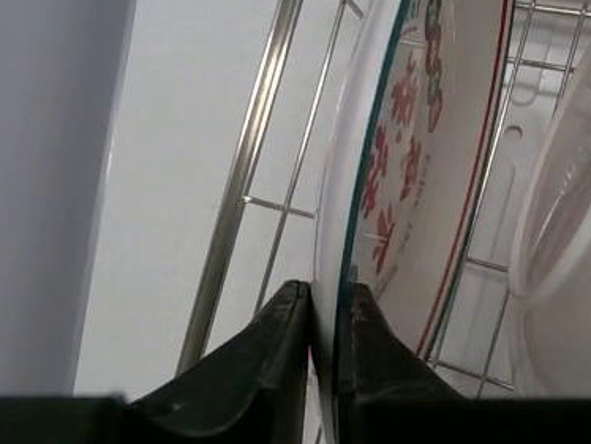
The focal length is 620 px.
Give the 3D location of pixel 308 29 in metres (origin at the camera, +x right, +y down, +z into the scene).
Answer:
(0.009, -0.128, 0.413)

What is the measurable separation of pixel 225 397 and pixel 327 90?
0.335 metres

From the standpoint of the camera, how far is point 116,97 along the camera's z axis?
47.6cm

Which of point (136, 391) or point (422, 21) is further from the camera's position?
point (136, 391)

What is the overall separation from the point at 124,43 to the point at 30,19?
6.5 cm

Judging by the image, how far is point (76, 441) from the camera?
0.034m

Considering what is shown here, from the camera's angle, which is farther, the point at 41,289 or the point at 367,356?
the point at 41,289

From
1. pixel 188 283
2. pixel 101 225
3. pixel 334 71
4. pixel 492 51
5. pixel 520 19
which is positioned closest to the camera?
pixel 492 51

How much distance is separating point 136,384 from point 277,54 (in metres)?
0.281

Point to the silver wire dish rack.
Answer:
(275, 63)

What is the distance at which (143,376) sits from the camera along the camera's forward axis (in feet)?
1.458

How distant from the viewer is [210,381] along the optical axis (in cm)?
8.7

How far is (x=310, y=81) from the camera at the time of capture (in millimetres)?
407

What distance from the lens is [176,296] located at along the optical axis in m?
0.439

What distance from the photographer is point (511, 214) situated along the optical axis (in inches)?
13.35

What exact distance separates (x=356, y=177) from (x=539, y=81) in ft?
0.855

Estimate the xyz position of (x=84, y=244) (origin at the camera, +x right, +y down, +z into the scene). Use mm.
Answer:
(-157, 17, 480)

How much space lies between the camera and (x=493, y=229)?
1.125 feet
